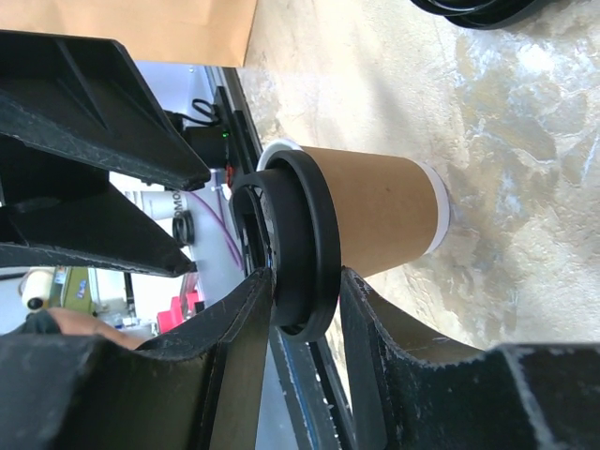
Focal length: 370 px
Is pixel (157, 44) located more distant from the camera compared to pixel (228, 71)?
no
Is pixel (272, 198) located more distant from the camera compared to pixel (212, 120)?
no
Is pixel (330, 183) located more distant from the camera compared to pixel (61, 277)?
no
